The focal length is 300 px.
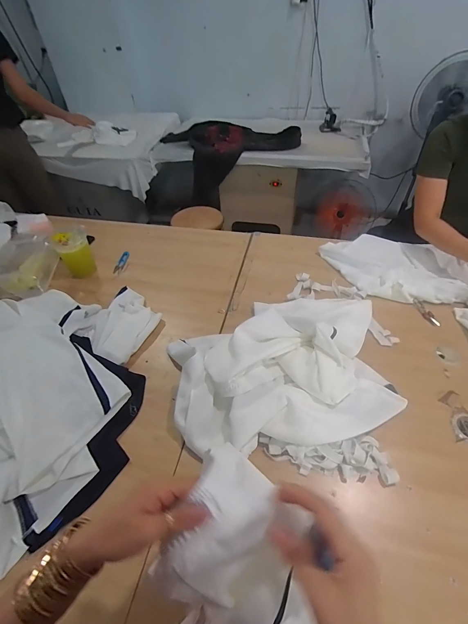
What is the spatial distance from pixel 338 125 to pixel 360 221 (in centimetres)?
62.1

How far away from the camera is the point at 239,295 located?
3.191 ft

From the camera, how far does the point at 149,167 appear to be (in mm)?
1857

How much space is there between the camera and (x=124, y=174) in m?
1.811

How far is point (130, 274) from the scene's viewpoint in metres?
1.080

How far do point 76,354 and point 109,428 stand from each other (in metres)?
0.189

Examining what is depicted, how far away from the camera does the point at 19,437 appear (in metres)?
0.573

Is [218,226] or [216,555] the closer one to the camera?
[216,555]

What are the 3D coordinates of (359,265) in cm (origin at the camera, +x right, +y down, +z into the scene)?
(42.6, -15.8, 102.2)

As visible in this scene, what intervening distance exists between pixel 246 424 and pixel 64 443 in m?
0.365

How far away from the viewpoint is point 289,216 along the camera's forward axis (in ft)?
7.063

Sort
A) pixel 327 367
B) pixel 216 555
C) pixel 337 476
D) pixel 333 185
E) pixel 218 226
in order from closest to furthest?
pixel 216 555
pixel 337 476
pixel 327 367
pixel 218 226
pixel 333 185

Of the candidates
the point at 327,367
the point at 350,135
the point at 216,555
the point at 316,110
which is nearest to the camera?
the point at 216,555

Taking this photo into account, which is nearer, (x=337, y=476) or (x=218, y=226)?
(x=337, y=476)

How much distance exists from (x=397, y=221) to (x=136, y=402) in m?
1.291

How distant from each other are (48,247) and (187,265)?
0.464 meters

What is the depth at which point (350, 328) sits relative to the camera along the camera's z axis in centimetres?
81.4

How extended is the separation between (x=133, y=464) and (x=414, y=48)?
2525mm

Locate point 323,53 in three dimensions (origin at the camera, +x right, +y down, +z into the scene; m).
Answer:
(0.554, -1.600, 1.870)

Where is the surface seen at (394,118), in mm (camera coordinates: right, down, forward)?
(1078, -1297, 2022)

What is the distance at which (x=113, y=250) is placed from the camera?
3.716 ft

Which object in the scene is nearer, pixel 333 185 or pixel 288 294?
pixel 288 294

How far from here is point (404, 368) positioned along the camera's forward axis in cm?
75.6
